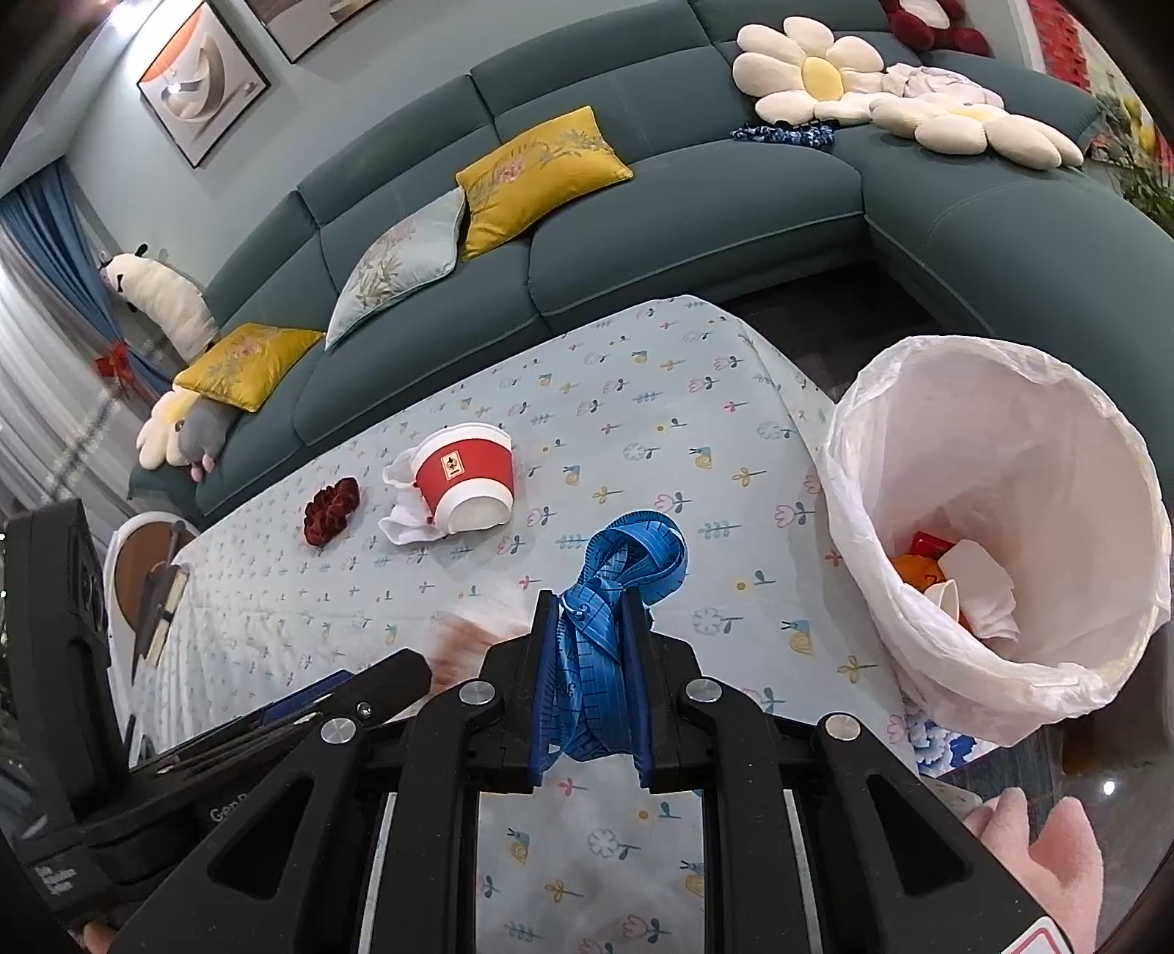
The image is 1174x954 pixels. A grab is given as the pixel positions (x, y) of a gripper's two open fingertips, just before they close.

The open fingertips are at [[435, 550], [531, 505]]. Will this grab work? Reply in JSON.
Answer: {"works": false, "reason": "slips"}

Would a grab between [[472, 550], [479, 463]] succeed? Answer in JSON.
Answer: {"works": false, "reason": "finger_hits_object"}

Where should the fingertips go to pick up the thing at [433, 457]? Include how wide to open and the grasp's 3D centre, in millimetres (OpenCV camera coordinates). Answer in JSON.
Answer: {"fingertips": [[429, 519], [515, 454]], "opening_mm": 89, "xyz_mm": [-95, -5, 353]}

